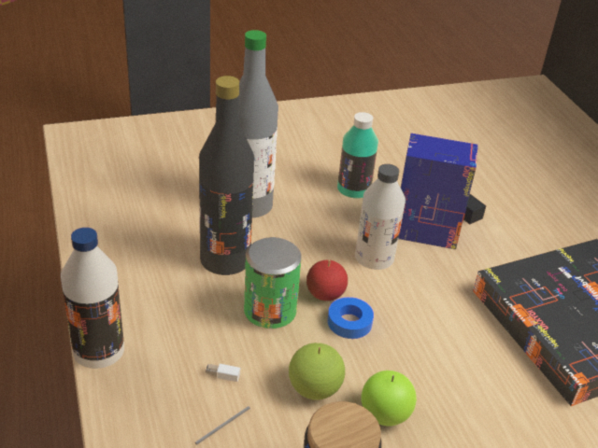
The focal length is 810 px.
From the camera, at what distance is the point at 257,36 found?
1.145m

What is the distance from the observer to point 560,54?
169.7cm

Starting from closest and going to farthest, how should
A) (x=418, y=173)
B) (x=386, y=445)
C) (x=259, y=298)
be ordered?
(x=386, y=445) → (x=259, y=298) → (x=418, y=173)

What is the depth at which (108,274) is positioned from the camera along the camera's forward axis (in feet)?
3.196

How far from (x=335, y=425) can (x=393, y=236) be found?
397 millimetres

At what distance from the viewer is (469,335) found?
3.728 feet

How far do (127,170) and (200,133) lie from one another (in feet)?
0.554

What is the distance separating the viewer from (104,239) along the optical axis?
1244mm

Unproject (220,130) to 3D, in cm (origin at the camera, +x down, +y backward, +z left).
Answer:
(-12.3, -107.0, 10.4)

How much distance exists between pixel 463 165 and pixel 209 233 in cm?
38.1

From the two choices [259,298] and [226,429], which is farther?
[259,298]

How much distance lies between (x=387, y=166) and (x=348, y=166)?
0.595 feet

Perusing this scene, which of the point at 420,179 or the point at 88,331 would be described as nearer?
the point at 88,331

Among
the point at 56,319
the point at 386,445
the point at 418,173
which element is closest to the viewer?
the point at 386,445

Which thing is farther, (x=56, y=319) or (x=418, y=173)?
(x=56, y=319)

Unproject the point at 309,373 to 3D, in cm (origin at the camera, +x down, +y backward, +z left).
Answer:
(18.3, -99.1, -1.3)

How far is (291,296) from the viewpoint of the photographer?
1.091 meters

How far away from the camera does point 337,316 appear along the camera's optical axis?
1121 mm

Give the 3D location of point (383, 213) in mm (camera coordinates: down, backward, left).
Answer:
(-15, -1163, -121)

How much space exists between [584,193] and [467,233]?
26.1 cm

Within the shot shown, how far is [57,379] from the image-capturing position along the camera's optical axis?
1.840 meters

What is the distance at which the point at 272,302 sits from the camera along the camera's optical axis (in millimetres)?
1084

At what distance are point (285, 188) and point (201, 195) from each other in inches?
10.70
